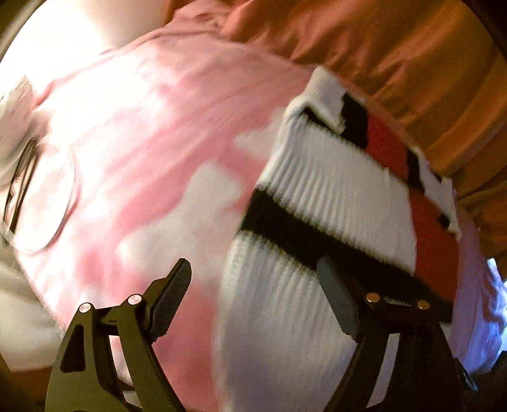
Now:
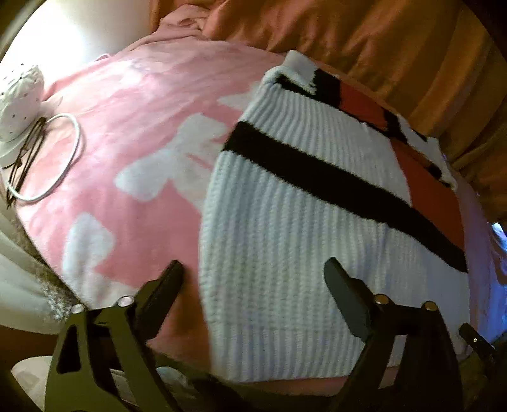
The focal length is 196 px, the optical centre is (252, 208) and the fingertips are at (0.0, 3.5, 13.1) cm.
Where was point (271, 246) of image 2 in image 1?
[278, 339]
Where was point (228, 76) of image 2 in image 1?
[246, 98]
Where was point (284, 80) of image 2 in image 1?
[310, 114]
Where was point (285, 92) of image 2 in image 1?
[309, 130]
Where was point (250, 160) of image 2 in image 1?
[267, 246]
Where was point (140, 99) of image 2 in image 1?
[144, 127]
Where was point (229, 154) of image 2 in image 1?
[246, 240]
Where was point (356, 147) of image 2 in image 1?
[376, 210]
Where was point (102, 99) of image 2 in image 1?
[100, 118]
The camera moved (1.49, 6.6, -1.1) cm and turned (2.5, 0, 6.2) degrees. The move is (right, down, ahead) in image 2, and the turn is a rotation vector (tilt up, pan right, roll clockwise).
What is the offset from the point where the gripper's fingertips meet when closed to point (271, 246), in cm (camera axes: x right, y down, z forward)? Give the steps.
Match in image 1: (278, 339)
Lens distortion: too large to triangulate
Depth ~ 12.3 cm
Right of the camera = (x - centre x) * depth / focal length = (271 - 252) * 12.3 / 196 = 1.2 cm
Down from the camera = (y - centre y) * depth / focal length = (246 - 208) * 12.3 / 196 = 2.4 cm
Offset = (right, down, depth) - fingertips = (1.2, 2.4, 12.3) - (0.0, 3.5, 13.1) = (1.2, -1.1, -0.8) cm
Between the fingers? maybe
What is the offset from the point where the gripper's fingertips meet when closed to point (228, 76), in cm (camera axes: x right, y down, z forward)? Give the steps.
Match in image 1: (246, 98)
Lens distortion: too large to triangulate
Depth ~ 24.4 cm
Right of the camera ~ -3.6 cm
Down from the camera ~ -19.8 cm
Offset = (right, down, depth) - fingertips = (-3.6, -19.8, 24.4) - (0.0, 3.5, 13.1) = (-3.6, -23.3, 11.3) cm
Between the fingers? no
